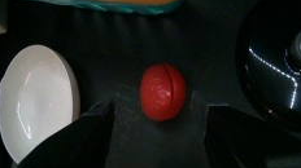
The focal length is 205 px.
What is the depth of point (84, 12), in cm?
28.3
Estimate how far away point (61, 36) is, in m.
0.290
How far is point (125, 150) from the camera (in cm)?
23.8
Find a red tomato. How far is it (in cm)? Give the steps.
Pixel: (161, 92)
Endpoints: (141, 92), (186, 92)
Size in the image = 186 - 141 = 45 px
Actual size: about 4.4 cm
Depth = focal length * actual size / size in the image = 205 * 4.4 / 45 = 20.0 cm
